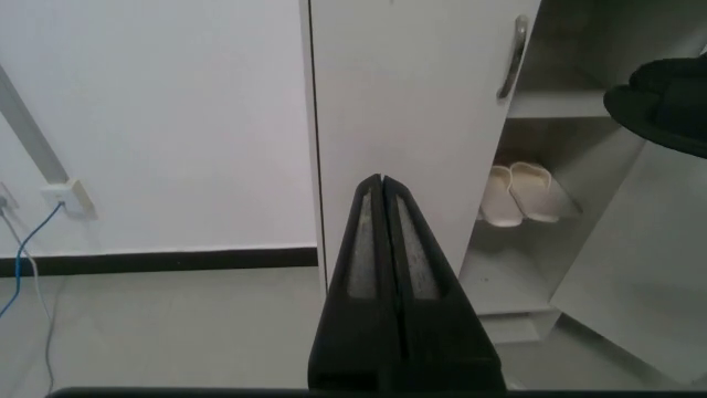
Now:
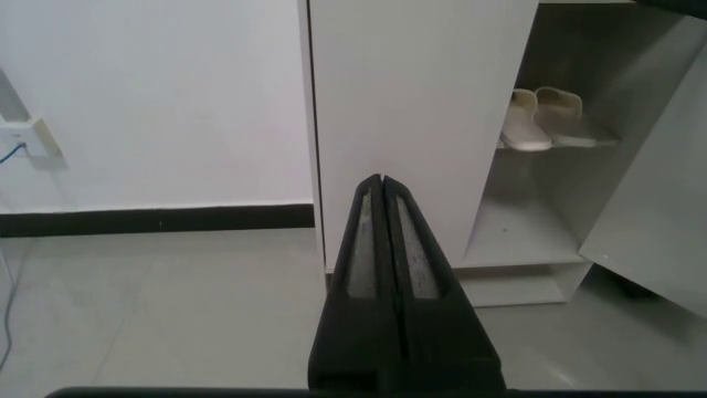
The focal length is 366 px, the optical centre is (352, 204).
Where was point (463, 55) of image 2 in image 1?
[443, 170]
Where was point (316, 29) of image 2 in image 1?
[324, 157]
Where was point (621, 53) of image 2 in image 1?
[583, 139]
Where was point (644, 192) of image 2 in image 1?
[600, 262]
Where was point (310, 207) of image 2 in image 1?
[314, 248]
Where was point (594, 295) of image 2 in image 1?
[567, 333]
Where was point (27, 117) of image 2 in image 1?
[66, 179]
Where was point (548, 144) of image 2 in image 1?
[519, 219]
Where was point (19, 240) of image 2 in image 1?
[52, 277]
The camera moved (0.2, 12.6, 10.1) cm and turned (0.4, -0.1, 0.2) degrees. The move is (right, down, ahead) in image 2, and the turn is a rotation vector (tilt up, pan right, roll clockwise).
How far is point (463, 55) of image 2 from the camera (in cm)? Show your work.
Same point in image 1: (443, 170)
Lens distortion: small
Corrected for the turn = (443, 170) rotated by (-0.4, 0.1, -0.2) degrees = (444, 172)
Disparity in y = 172 - 55 = 117 px
Pixels from centre = 172 - 204 = -32 px
Depth = (focal length * move down - pixels from centre * move ahead) / disparity = (366 * 12.6 - (-32) * 10.1) / 117 = (4611.6 - (-323.2)) / 117 = 4934.8 / 117 = 42.2 cm
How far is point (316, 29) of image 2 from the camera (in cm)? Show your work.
Same point in image 1: (324, 157)
Lens distortion: small
Corrected for the turn = (324, 157) rotated by (-0.4, 0.1, -0.2) degrees = (325, 160)
Disparity in y = 160 - 29 = 131 px
Pixels from centre = 160 - 204 = -44 px
Depth = (focal length * move down - pixels from centre * move ahead) / disparity = (366 * 12.6 - (-44) * 10.1) / 131 = (4611.6 - (-444.4)) / 131 = 5056 / 131 = 38.6 cm
